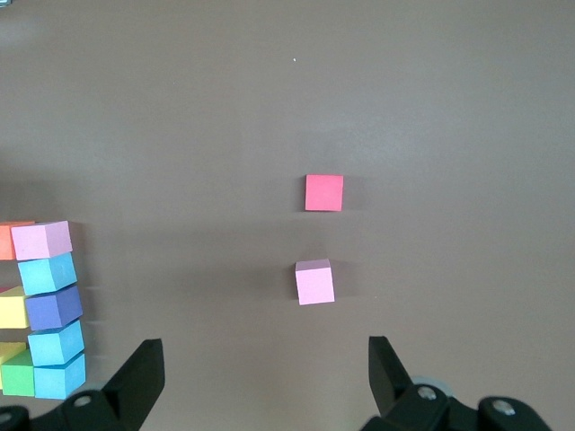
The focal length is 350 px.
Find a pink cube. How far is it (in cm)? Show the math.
Location: (314, 280)
Edges: (312, 260), (316, 303)
Size in the image = sqrt((316 - 312)^2 + (303 - 260)^2) = 43 px
True size: about 7.5 cm
Distance from the camera = focal length * true size / size in the image = 350 * 7.5 / 43 = 61.0 cm
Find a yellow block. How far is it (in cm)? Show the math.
Location: (13, 309)
Edges: (14, 287), (14, 328)
Size in the image = 328 - 287 = 41 px
True size: about 7.4 cm
Distance from the camera = focal length * true size / size in the image = 350 * 7.4 / 41 = 63.2 cm
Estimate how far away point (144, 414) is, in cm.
13.3
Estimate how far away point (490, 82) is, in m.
0.588
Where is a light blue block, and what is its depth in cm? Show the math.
Location: (42, 276)
Edges: (45, 259), (51, 291)
Size in the image = sqrt((51 - 45)^2 + (291 - 259)^2) = 33 px
True size: about 5.9 cm
Distance from the camera = focal length * true size / size in the image = 350 * 5.9 / 33 = 62.6 cm
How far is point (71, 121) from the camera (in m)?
0.642
